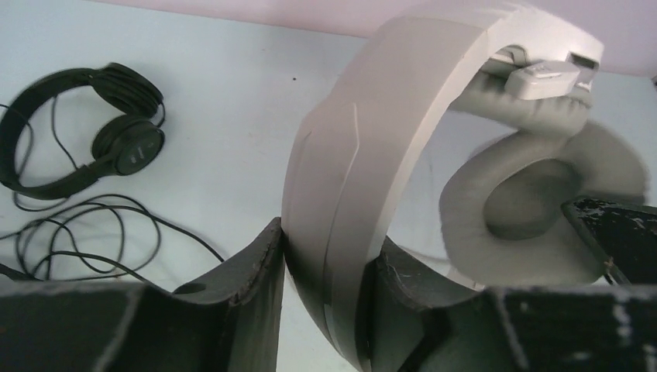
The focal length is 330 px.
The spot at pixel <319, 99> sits 47.5 centimetres from the camera.
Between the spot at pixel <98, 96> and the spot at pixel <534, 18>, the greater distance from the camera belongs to the spot at pixel <98, 96>.
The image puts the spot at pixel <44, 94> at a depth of 38.8 centimetres.
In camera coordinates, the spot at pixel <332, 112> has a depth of 10.4 centimetres.
